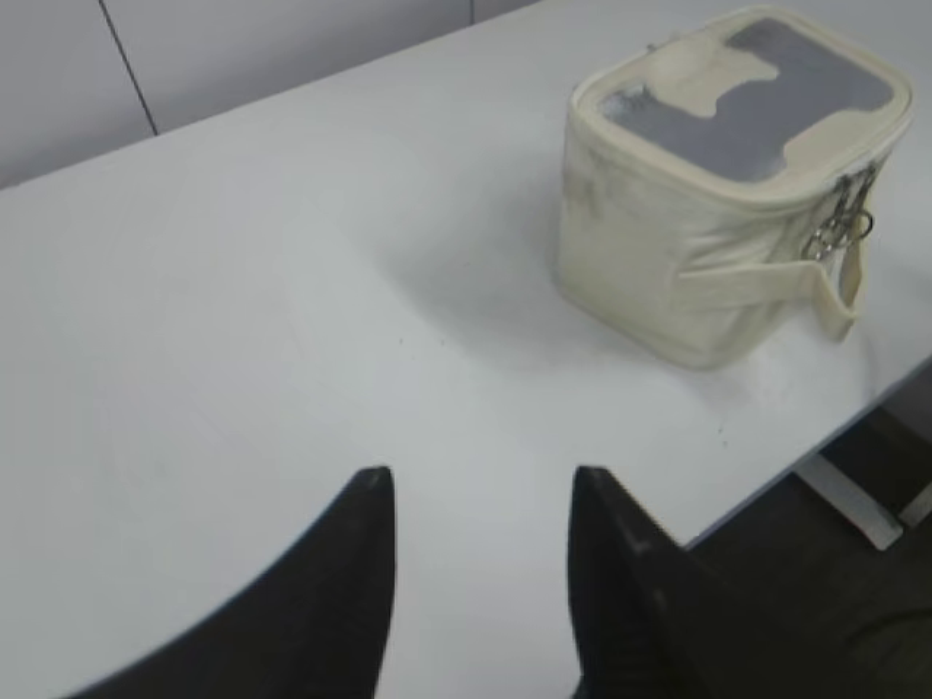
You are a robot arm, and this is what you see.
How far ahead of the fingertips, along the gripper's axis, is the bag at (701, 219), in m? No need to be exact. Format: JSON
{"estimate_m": 0.26}

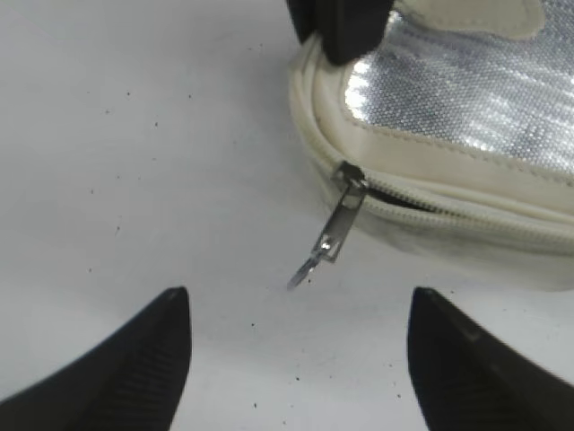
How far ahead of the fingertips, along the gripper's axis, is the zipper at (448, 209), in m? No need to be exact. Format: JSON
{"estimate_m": 0.02}

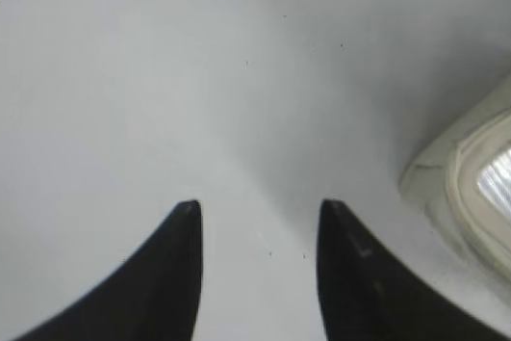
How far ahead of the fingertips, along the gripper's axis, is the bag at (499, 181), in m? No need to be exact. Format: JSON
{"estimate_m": 0.13}

